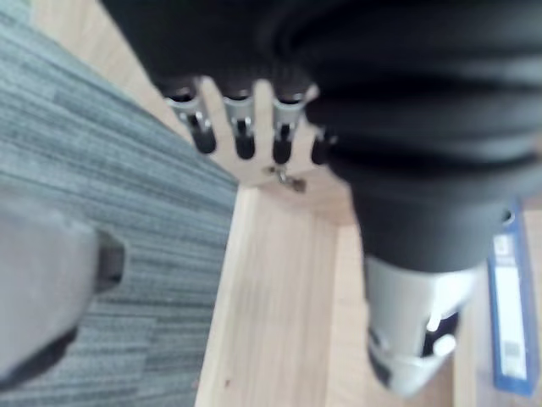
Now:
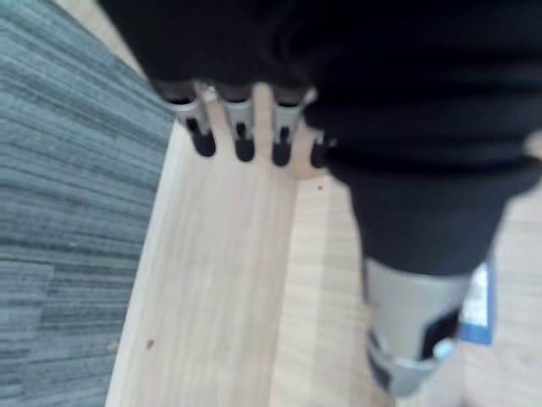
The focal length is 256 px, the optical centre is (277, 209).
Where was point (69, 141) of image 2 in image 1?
[167, 219]
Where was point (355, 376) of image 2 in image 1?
out of view
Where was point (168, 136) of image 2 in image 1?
[233, 203]
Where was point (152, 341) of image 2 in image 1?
[228, 381]
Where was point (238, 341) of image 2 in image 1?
[293, 381]
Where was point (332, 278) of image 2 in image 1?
hidden
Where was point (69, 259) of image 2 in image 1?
[166, 311]
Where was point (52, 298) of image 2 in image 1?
[154, 345]
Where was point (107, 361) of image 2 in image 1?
[190, 397]
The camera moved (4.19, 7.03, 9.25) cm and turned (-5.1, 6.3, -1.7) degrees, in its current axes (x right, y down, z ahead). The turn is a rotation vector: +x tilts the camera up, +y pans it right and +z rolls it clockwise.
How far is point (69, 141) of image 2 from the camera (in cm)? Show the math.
In image 1: (167, 219)
Lens distortion: small
Without the rotation = (167, 219) rotated by (5.1, -6.3, 1.7) degrees = (132, 192)
Shift in x = 132 - 69 = 63 px
Pixels from centre = 132 - 277 = -145 px
Depth = (focal length * move right - pixels from centre * move ahead) / shift = (256 * 4.19 - (-145) * 9.25) / 63 = (1072.64 - (-1341.25)) / 63 = 2413.89 / 63 = 38.3 cm
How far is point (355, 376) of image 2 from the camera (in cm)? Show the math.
In image 1: out of view, so can't triangulate
Depth: about 50.1 cm
